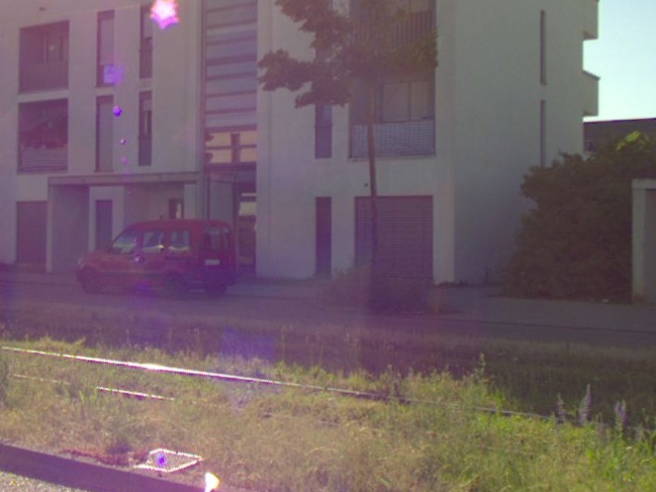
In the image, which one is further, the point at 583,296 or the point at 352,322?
the point at 583,296

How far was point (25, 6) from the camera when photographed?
33.9 m

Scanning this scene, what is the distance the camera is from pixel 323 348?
41.0 ft

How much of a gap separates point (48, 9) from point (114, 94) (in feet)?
14.5

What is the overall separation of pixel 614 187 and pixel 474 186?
4.29m

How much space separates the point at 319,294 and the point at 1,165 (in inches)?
646

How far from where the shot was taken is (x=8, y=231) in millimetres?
34335

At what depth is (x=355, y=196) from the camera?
27.9 metres

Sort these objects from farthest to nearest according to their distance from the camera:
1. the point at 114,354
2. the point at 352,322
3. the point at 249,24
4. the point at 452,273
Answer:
the point at 249,24 → the point at 452,273 → the point at 352,322 → the point at 114,354

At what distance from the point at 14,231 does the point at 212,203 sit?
11.1 metres

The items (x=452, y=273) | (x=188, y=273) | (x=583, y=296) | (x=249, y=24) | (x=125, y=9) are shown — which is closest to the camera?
(x=188, y=273)

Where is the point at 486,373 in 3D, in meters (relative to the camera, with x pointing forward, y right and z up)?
(11.10, 1.61, -1.30)

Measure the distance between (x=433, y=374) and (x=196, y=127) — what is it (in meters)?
21.0

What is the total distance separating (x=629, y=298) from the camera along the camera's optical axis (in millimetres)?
23981

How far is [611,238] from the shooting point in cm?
2320

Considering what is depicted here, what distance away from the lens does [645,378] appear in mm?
10759

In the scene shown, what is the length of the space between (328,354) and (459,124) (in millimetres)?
15700

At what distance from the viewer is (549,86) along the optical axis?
33.7 metres

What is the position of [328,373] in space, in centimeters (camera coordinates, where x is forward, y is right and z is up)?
(998, -3, -122)

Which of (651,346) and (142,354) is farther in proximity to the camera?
(651,346)

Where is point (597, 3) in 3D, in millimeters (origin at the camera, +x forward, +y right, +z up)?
(38683, 9596, 8679)

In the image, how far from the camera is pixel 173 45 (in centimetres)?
3079

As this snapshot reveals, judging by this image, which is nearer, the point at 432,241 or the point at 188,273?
the point at 188,273
